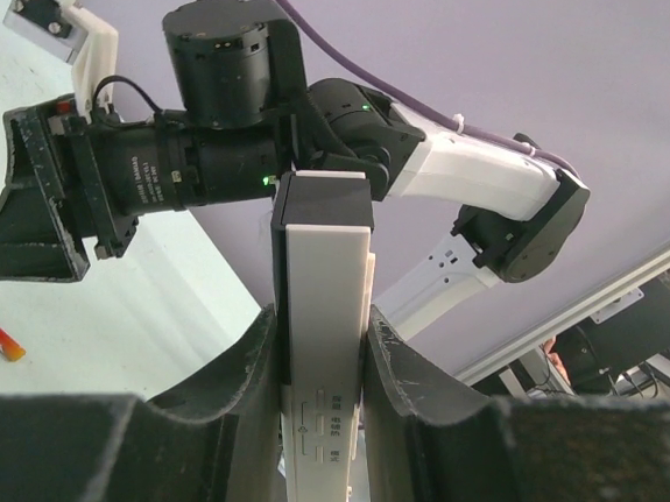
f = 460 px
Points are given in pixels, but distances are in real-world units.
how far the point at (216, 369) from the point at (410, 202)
0.766 m.
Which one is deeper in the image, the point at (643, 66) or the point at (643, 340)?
The point at (643, 340).
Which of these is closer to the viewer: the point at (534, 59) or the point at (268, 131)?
The point at (268, 131).
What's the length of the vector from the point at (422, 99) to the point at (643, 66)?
0.375 m.
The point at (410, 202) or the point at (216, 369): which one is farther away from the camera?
The point at (410, 202).
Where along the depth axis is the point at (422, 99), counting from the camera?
0.794 m.
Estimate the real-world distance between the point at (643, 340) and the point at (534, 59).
0.604 m.
